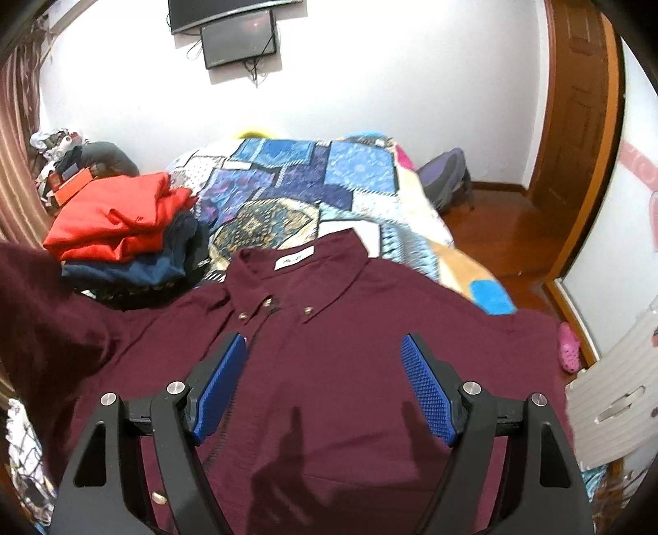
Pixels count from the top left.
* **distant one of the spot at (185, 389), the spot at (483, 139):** The spot at (483, 139)
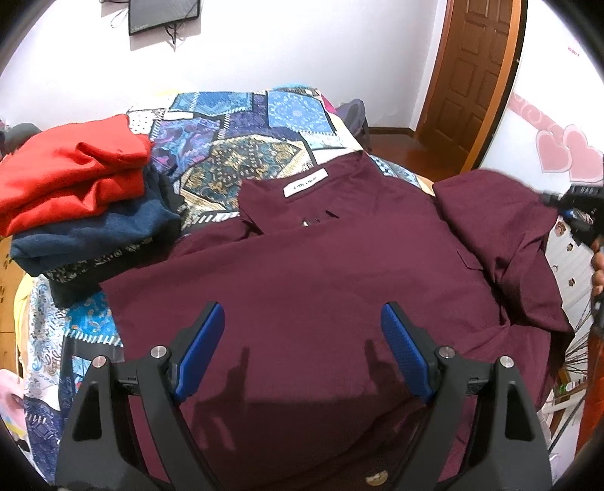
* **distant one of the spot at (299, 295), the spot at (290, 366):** The spot at (299, 295)
